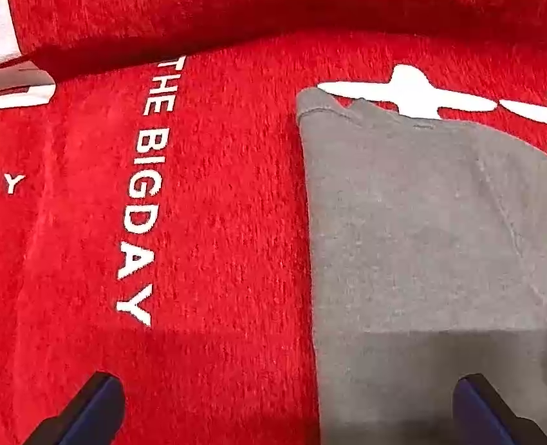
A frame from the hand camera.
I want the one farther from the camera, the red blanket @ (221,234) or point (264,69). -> Point (264,69)
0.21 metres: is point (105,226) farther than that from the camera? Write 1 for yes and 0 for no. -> 1
